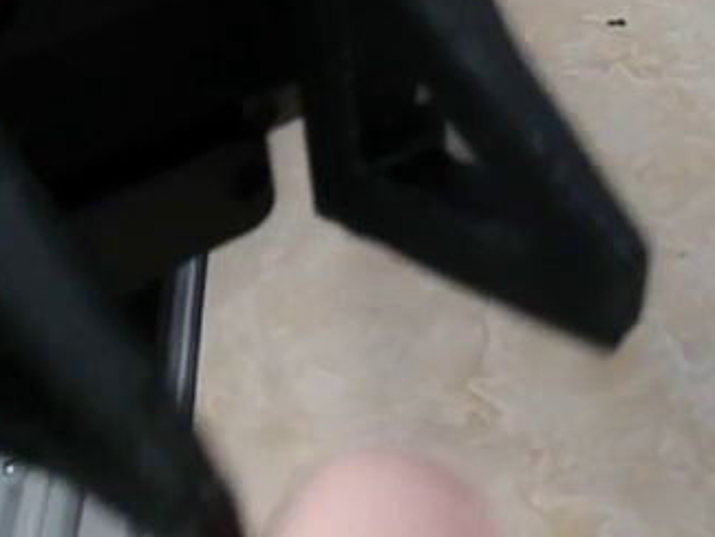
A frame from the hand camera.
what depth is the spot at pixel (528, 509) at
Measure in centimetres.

It's about 37.0 centimetres away.

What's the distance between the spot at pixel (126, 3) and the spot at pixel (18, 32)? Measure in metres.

Straight line: 0.017 metres.

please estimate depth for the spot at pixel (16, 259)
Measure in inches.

Looks like 4.4 inches.

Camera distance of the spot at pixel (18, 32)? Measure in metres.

Its depth is about 0.148 metres.

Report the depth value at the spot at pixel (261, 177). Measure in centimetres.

I'd estimate 18.6 centimetres.

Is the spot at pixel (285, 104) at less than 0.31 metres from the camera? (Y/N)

Y

